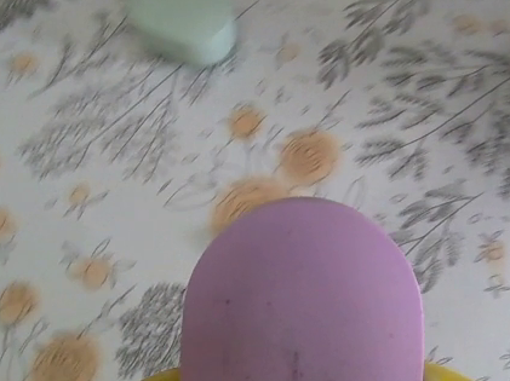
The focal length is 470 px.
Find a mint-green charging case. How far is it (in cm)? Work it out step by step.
Pixel: (183, 18)
Opposite edges: (125, 0), (235, 36)
Size in pixels = sqrt((235 - 125)^2 + (36 - 0)^2) = 116 px
Real size ≈ 6.0 cm
Depth = focal length * real size / size in pixels = 470 * 6.0 / 116 = 24.3 cm
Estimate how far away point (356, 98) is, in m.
0.247
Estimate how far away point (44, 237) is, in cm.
22.6
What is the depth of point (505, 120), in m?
0.239
